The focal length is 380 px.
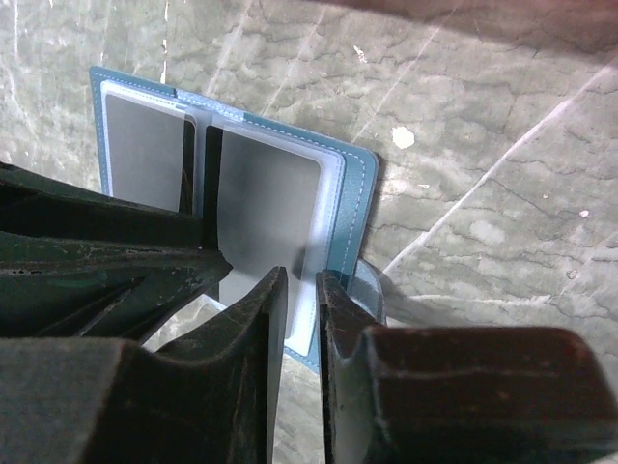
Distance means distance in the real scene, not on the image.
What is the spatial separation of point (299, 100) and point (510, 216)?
8.1cm

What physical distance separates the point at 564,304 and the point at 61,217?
0.17 metres

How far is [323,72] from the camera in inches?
5.13

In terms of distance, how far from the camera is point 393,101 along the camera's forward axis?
121 millimetres

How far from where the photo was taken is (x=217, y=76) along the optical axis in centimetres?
15.6

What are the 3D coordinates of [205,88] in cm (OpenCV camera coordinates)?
(-4.8, -6.0, 16.2)

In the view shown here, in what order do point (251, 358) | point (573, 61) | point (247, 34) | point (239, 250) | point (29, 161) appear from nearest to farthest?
point (251, 358) → point (573, 61) → point (247, 34) → point (239, 250) → point (29, 161)

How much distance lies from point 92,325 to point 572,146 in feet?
0.52

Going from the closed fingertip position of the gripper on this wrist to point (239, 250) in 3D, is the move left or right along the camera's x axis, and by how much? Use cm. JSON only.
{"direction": "left", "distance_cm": 3.2}

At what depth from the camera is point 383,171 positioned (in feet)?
0.42

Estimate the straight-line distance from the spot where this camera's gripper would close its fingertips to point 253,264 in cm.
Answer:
3.4

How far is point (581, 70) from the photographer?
0.305 ft

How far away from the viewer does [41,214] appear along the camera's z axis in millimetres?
133

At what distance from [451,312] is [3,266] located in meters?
0.14

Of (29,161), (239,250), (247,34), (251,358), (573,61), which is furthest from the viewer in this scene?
(29,161)

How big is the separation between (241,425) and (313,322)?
10.1cm

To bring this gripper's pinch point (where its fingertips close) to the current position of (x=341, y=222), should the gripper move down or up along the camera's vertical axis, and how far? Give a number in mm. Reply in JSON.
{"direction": "up", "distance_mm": 19}

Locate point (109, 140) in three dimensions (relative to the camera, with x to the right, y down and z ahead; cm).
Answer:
(-11.3, -4.8, 20.5)

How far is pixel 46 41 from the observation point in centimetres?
21.6

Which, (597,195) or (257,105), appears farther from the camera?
(257,105)

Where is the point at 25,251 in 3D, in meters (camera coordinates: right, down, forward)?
(-0.083, 0.006, 0.108)

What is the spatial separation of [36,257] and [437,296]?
5.00 inches

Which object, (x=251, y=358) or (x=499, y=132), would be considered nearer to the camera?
(x=251, y=358)

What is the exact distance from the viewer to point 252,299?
10.6cm

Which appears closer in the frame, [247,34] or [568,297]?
[568,297]

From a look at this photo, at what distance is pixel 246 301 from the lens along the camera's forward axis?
10.5 centimetres

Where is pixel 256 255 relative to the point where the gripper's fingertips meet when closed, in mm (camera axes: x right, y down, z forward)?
(-24, -5, 20)
